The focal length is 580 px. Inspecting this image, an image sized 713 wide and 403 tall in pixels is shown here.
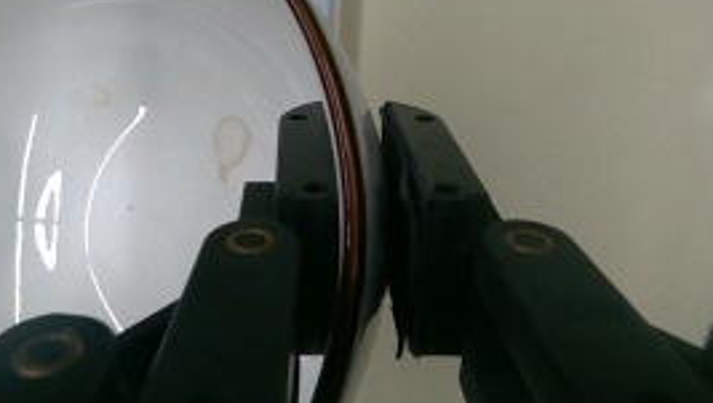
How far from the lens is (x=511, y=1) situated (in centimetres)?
21.2

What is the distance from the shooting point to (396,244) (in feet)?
0.308

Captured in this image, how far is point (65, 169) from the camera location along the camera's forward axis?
159mm

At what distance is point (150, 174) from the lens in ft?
0.508

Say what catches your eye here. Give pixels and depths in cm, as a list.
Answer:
- white bowl [17, 190]: 16.0 cm

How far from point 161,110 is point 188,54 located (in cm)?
1.8

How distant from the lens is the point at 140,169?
156 millimetres

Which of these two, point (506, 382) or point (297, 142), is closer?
point (506, 382)

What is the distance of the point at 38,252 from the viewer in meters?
0.164

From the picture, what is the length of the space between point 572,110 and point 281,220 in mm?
156

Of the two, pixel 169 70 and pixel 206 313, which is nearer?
pixel 206 313

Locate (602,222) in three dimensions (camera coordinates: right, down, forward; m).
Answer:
(0.085, 0.007, 0.206)

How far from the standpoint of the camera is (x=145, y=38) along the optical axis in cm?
14.0

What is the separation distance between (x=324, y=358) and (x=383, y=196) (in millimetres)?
29

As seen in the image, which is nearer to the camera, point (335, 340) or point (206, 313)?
point (206, 313)

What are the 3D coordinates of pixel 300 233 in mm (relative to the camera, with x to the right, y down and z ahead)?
(-8, 5, 83)

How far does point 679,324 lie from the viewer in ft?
0.661

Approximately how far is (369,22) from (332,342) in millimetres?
165
